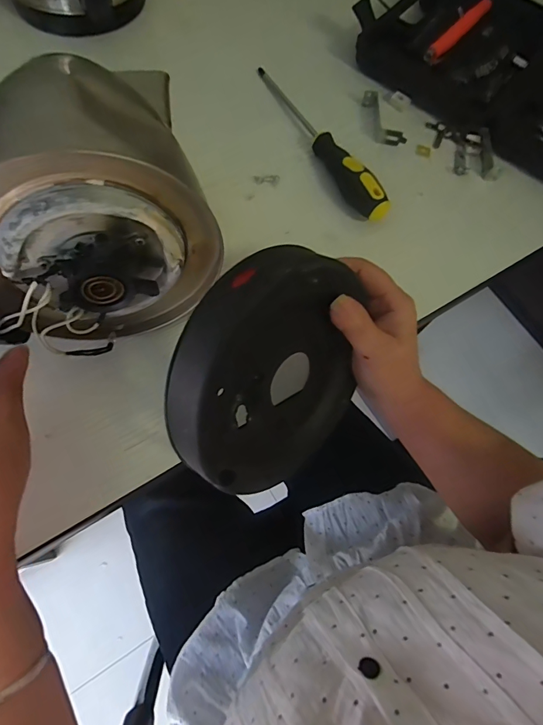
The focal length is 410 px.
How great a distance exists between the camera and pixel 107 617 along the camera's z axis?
881 millimetres

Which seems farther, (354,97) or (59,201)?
(354,97)

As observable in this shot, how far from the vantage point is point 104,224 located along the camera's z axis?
23.6cm

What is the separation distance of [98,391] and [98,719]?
0.830m

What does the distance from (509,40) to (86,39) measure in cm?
48.7

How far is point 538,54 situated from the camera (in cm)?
46.0

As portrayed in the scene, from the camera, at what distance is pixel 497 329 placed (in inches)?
22.61

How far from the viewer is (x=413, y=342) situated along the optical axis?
28.0cm

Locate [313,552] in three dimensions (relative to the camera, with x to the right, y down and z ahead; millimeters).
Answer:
(49, 219, 469)

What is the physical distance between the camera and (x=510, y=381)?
0.604 m

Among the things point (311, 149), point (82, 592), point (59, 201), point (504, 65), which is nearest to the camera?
point (59, 201)

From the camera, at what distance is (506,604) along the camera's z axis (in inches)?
8.65

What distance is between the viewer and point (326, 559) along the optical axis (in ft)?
1.485

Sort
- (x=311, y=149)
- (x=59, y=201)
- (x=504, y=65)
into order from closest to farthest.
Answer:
1. (x=59, y=201)
2. (x=311, y=149)
3. (x=504, y=65)

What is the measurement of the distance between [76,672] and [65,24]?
1.049m

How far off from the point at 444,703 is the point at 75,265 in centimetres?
30.4

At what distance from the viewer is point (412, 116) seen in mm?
438

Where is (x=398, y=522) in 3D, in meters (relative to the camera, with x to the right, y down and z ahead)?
(0.139, 0.174, 0.443)

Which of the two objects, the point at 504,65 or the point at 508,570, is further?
the point at 504,65

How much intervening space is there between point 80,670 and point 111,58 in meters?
1.029

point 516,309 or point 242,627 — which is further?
point 516,309

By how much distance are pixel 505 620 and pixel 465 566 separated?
4.3cm

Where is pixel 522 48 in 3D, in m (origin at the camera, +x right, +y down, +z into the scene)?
(0.289, -0.361, 0.468)
